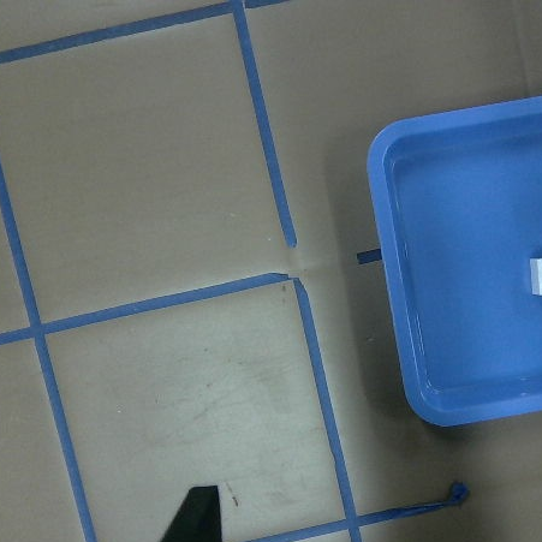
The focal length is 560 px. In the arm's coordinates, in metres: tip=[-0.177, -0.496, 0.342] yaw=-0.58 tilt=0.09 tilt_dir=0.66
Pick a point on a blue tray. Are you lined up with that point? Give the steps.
Blue tray: pixel (484, 189)
Where the gripper would land: (356, 344)
Error right in the picture ≈ 0.118 m
Error up in the picture ≈ 0.137 m
Picture right, in the arm's axes = (cos(yaw), sin(yaw)) = (cos(-0.58), sin(-0.58)) = (0.836, -0.548)
Picture up, in the arm's axes = (-sin(yaw), cos(yaw)) = (0.548, 0.836)
Move = error right * picture right + error up * picture up = 0.118 * (0.836, -0.548) + 0.137 * (0.548, 0.836) = (0.174, 0.050) m
New position = tip + move = (-0.177, -0.496) + (0.174, 0.050) = (-0.003, -0.446) m
Length of the move = sqrt(0.174^2 + 0.050^2) = 0.181 m
Lined up (within 0.02 m)? 0.181 >= 0.02, so no
